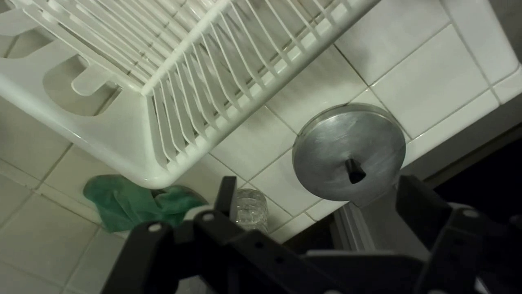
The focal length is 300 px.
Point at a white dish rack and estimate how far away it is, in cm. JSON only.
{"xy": [198, 57], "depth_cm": 31.5}
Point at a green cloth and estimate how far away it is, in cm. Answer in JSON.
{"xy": [129, 206], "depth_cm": 46.2}
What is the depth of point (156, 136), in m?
0.327
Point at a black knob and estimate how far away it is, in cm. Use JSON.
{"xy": [356, 172], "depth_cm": 37.9}
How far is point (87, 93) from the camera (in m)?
0.311
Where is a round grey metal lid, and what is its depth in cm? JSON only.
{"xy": [348, 151], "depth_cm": 39.9}
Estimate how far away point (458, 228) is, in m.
0.104
